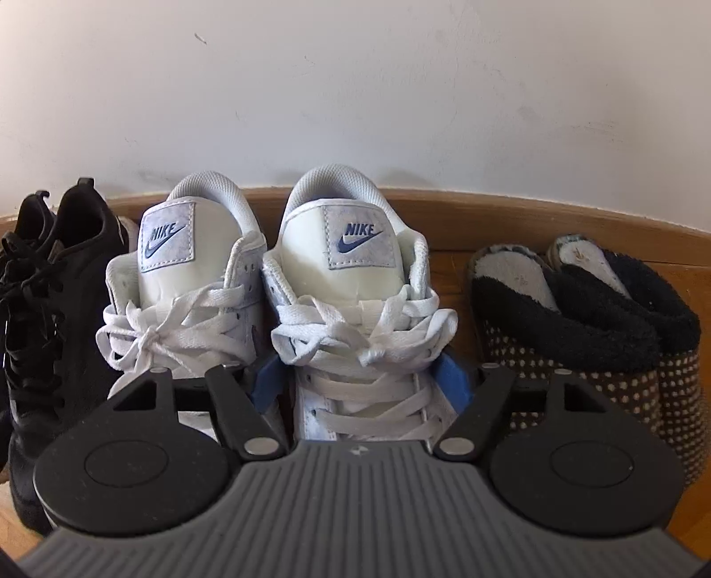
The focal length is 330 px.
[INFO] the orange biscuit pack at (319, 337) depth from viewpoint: Orange biscuit pack not visible
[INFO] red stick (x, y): No red stick in this image
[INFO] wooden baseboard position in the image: (489, 214)
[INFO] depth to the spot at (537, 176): 20.7 cm
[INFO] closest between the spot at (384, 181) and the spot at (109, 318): The spot at (109, 318)
